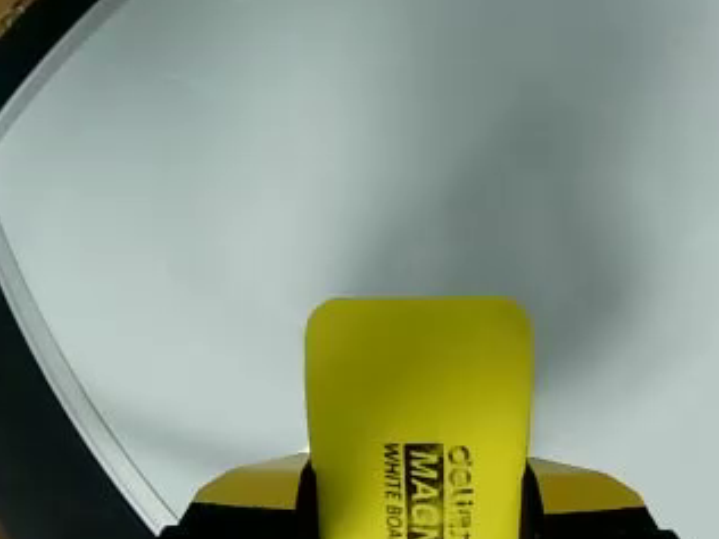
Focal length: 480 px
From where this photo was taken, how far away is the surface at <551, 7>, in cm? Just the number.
15.6
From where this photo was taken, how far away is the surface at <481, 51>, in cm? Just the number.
16.0
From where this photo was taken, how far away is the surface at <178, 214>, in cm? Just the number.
17.5
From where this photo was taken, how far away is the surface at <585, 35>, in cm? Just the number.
15.4
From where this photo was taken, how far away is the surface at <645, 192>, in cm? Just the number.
15.0
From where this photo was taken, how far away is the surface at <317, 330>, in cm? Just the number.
9.6
